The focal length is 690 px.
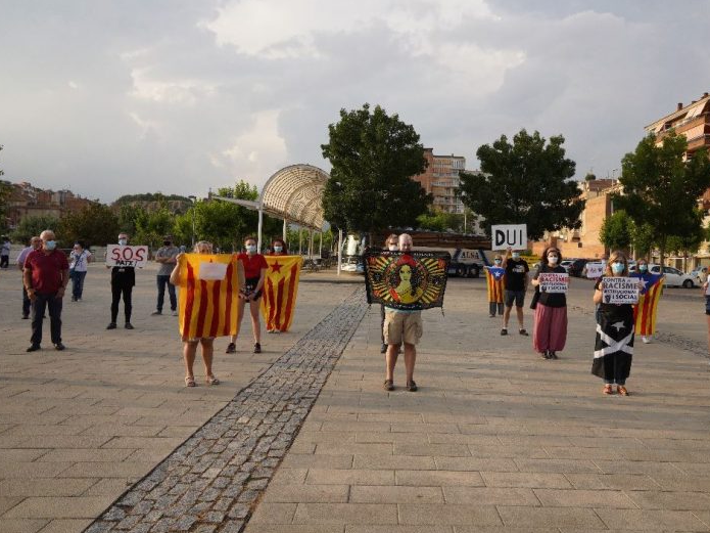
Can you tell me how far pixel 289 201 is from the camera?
1611 inches

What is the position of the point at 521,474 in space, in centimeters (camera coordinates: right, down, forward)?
(112, 140, 462)

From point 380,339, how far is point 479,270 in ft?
121

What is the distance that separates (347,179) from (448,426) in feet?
106

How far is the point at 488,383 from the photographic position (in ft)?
26.1

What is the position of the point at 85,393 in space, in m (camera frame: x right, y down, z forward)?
(-2.67, 1.25, 6.79)

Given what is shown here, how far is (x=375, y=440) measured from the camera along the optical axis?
535cm

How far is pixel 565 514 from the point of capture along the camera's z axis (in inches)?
155

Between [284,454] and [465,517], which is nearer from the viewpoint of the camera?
[465,517]

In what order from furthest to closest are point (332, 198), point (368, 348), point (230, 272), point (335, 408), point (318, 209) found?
point (318, 209), point (332, 198), point (368, 348), point (230, 272), point (335, 408)

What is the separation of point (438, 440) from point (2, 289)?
2001 centimetres

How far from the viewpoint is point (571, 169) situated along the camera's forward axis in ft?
125

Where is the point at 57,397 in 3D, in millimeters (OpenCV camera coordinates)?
(-2848, 1253, 6571)

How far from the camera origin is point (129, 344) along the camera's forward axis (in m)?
10.3

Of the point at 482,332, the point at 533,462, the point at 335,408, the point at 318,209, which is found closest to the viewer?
the point at 533,462

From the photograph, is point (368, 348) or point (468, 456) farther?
point (368, 348)

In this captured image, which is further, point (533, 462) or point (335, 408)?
point (335, 408)

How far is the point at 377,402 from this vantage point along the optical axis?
675cm

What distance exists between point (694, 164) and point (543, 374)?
32971mm

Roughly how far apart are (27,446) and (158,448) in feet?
3.07

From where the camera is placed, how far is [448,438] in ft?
17.9

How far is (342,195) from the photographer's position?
37378mm

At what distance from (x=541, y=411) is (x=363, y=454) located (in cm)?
233
